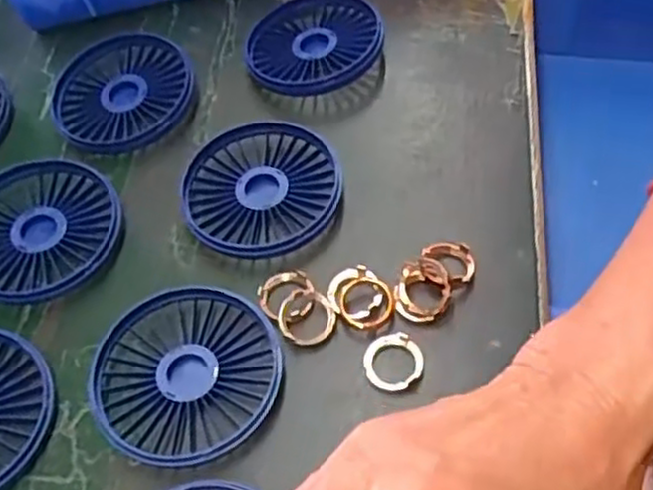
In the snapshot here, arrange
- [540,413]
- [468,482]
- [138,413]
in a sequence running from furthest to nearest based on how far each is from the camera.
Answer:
1. [138,413]
2. [540,413]
3. [468,482]

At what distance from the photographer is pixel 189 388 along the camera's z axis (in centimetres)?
35.8

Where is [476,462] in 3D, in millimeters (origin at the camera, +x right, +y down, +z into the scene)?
(43, 62, 212)

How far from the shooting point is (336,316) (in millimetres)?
374

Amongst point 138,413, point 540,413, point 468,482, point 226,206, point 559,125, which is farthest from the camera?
point 559,125

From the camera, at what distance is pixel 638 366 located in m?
0.24

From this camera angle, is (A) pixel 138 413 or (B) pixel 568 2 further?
(B) pixel 568 2

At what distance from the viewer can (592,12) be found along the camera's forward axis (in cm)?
89.5

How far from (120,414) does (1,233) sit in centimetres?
13.3

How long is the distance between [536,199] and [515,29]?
129mm

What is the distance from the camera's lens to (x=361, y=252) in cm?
40.6

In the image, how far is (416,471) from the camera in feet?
0.67

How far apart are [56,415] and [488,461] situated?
9.26 inches

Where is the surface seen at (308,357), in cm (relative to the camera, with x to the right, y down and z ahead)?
(-0.9, 5.6, 37.5)

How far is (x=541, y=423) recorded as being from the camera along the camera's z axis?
0.741 feet

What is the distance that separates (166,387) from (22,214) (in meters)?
0.14

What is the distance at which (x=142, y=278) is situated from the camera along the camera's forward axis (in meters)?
0.41

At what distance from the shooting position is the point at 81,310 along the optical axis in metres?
0.40

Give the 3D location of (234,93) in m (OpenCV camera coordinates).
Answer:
(-0.058, -0.096, 0.474)

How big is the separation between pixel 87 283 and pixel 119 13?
210 millimetres

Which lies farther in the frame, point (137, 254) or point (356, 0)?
point (356, 0)

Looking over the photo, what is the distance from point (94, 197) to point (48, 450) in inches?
5.45

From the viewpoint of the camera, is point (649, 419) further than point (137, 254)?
No
